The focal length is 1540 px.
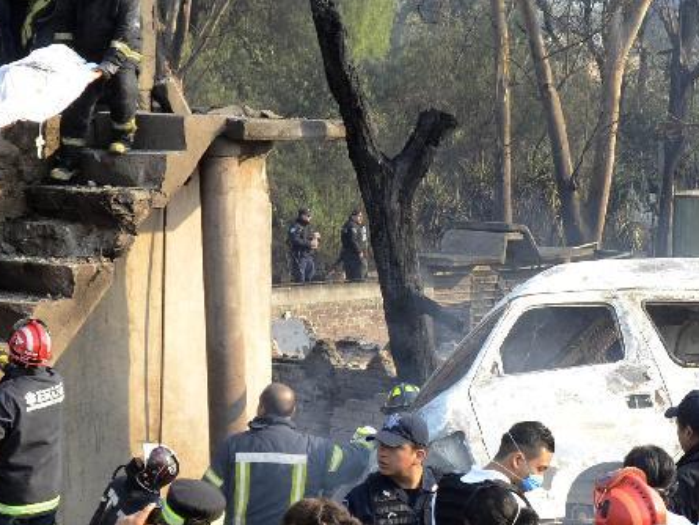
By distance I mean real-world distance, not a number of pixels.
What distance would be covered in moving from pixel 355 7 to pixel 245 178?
28.2 m

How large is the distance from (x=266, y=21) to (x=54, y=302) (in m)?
27.5

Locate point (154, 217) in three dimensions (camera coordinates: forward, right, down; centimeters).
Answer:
(1106, -137, -31)

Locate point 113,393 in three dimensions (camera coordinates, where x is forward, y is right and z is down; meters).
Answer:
(10.99, -1.65, 0.92)

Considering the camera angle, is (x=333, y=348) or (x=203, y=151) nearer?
(x=203, y=151)

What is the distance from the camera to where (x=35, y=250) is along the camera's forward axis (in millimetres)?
10759

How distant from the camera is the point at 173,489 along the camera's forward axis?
15.4 feet

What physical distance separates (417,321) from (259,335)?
303 centimetres

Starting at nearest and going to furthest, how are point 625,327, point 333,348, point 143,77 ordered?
1. point 625,327
2. point 143,77
3. point 333,348

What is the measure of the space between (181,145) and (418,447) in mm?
4582

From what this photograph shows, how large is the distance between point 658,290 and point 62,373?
421cm

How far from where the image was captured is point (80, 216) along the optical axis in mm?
10704

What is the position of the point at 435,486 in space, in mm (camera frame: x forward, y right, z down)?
(6623, 371, 964)

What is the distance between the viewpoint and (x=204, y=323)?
11335 mm

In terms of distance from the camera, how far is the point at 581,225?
31215 mm

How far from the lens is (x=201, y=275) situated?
1138cm

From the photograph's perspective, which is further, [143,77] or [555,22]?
[555,22]

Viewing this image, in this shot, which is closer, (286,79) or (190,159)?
(190,159)

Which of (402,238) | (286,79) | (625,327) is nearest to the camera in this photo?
(625,327)

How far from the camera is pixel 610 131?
101 feet

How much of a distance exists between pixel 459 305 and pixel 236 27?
1679cm

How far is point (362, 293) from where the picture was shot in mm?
25668

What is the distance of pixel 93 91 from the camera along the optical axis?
427 inches
